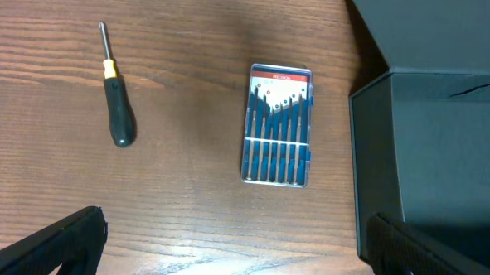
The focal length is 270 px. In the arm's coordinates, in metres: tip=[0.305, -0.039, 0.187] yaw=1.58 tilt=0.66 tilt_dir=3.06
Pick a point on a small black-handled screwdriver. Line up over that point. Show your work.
Small black-handled screwdriver: at (114, 91)
Spot straight below the gripper: (224, 196)
Gap right in the picture ≈ -0.120 m
Gap up in the picture ≈ 0.108 m
Picture right, in the arm's axes = (cos(yaw), sin(yaw)) = (cos(1.58), sin(1.58)) = (-0.009, 1.000)
Picture up, in the arm's axes = (-sin(yaw), cos(yaw)) = (-1.000, -0.009)
Move = gap right × picture right + gap up × picture up = -0.120 × (-0.009, 1.000) + 0.108 × (-1.000, -0.009) = (-0.107, -0.121) m
New position = tip + move = (0.305, -0.039) + (-0.107, -0.121) = (0.198, -0.160) m
Distance to move = √((-0.107)² + (-0.121)²) = 0.162 m
Lined up already (within 0.02 m)? 0.162 ≥ 0.02, so no
